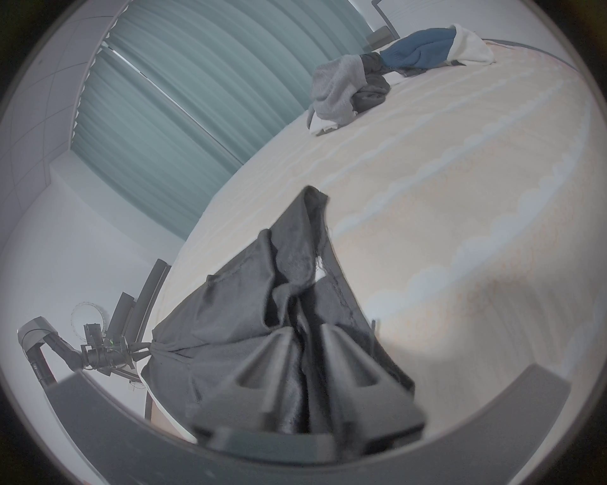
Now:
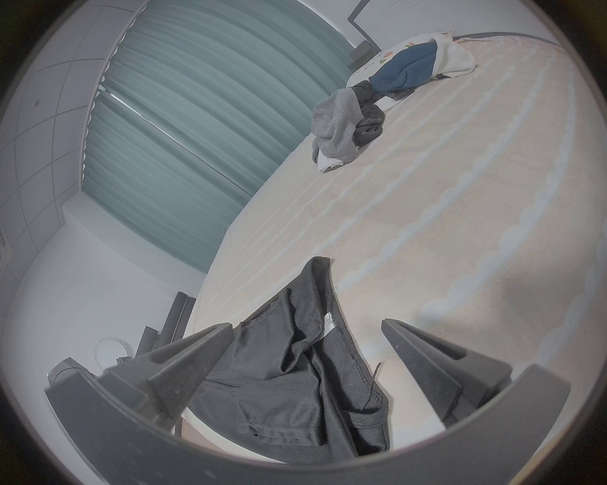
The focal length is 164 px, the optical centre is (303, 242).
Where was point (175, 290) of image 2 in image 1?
[155, 257]
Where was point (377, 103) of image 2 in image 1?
[384, 76]
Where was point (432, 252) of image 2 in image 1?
[431, 207]
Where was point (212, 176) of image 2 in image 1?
[204, 140]
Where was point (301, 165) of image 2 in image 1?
[295, 133]
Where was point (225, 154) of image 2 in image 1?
[220, 119]
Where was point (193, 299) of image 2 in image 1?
[169, 267]
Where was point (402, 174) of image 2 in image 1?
[400, 132]
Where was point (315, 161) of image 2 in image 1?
[308, 127]
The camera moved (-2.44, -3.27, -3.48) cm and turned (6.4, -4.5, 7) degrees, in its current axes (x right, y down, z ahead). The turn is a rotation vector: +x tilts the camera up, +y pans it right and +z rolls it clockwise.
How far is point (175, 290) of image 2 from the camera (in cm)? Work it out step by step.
Same point in image 1: (155, 257)
Lens distortion: too large to triangulate
Depth by eye ≈ 190.4 cm
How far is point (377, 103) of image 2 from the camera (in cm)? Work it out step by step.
Same point in image 1: (384, 76)
Lens distortion: too large to triangulate
Depth by eye ≈ 33.8 cm
